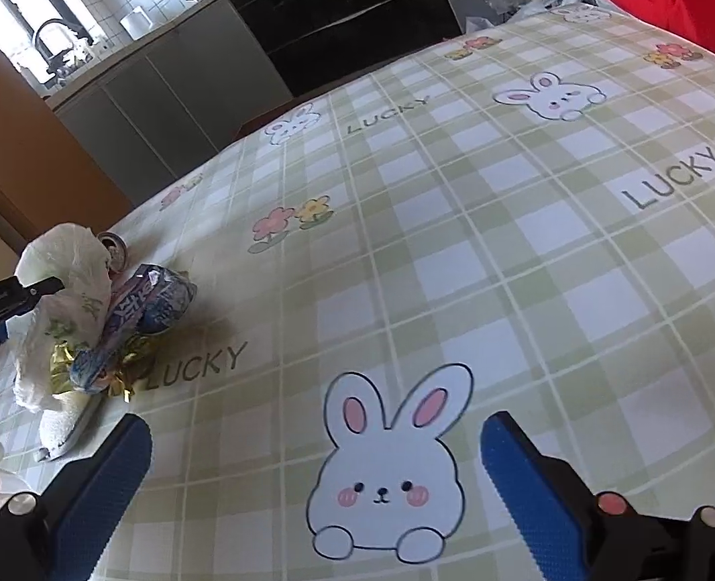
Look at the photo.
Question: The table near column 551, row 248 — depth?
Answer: Around 0.207 m.

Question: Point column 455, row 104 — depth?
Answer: Around 0.354 m.

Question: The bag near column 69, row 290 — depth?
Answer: Around 0.245 m.

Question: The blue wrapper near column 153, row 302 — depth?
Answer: Around 0.269 m.

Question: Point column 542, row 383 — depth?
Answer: Around 0.163 m.

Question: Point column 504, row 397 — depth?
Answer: Around 0.167 m.

